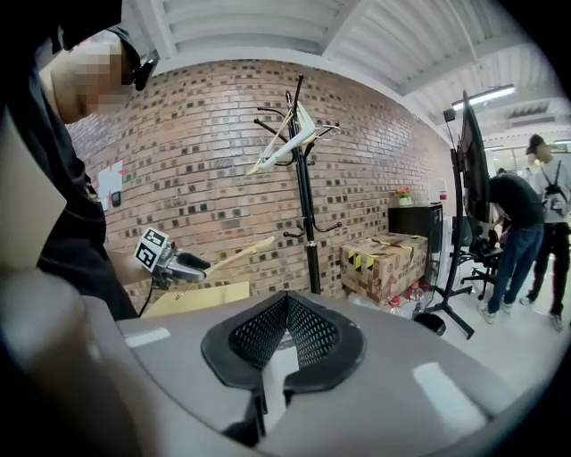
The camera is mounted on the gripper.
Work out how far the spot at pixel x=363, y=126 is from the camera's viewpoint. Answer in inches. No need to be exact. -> That's 39 inches.
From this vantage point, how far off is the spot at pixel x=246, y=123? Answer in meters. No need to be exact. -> 0.74 meters or so.
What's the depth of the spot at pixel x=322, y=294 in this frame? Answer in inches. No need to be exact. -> It's roughly 39 inches from the lens.
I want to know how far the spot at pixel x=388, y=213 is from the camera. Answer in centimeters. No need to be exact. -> Approximately 112 centimeters.
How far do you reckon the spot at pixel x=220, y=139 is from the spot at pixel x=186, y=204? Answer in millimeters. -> Around 449 millimeters, point to point.
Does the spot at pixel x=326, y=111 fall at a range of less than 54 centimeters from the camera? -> No.
